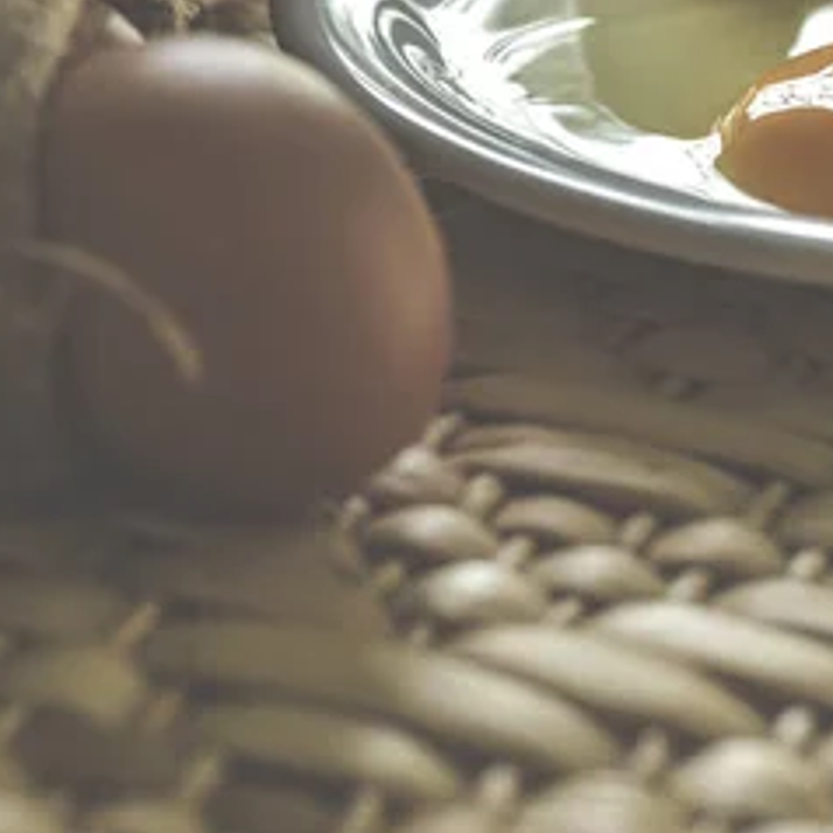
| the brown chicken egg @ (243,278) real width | 4.6 centimeters |
